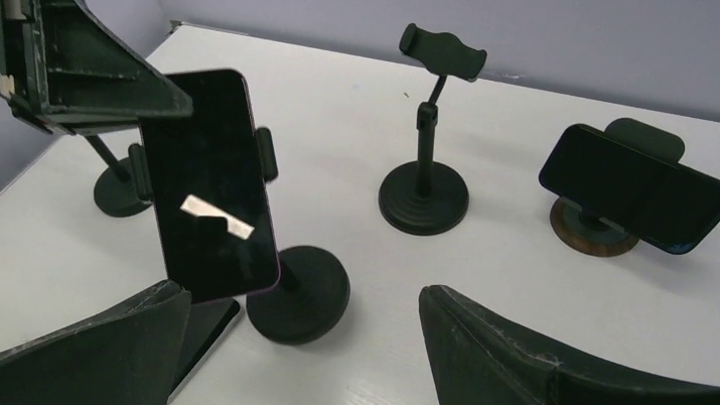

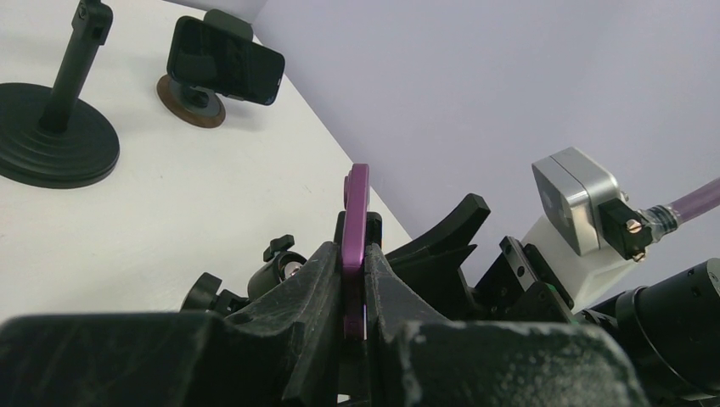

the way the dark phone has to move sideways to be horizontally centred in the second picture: right.
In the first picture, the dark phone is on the right.
